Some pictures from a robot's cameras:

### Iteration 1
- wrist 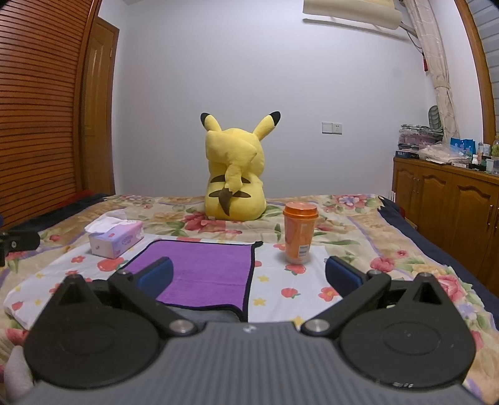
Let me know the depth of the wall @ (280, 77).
Estimated at 1.63 m.

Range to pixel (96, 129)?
About 1.58 m.

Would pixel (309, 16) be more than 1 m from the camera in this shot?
Yes

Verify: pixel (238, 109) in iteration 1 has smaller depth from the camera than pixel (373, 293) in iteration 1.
No


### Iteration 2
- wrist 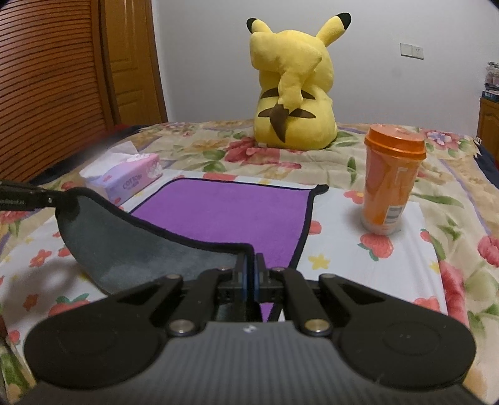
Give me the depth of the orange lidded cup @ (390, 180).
Depth: 0.23 m.

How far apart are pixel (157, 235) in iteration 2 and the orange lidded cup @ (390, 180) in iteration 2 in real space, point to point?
Close to 0.25 m.

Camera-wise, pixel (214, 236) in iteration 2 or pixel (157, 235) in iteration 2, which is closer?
Pixel (157, 235) in iteration 2, I think.

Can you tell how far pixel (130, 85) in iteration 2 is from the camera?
About 1.42 m.

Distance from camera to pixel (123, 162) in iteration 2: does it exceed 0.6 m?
No

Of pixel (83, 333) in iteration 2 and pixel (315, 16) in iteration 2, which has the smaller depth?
The closer one is pixel (83, 333) in iteration 2.

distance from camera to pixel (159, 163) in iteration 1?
It's about 1.88 m away.

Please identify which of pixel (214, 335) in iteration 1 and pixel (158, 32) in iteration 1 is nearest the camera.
Pixel (214, 335) in iteration 1 is closer to the camera.

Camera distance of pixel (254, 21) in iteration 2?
0.60 m, roughly.

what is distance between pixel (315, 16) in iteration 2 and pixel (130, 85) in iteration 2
~1.42 m

